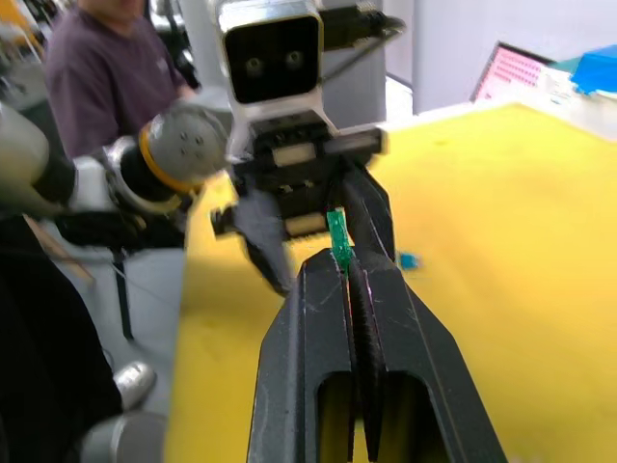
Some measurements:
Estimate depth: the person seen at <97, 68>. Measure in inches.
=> 33.9in
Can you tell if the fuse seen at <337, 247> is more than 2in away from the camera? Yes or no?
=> Yes
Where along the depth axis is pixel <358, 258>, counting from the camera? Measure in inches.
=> 3.4in
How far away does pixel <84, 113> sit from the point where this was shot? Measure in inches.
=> 33.2in
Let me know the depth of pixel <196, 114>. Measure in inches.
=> 10.3in
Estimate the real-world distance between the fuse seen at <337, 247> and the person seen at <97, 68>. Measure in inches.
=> 38.9in
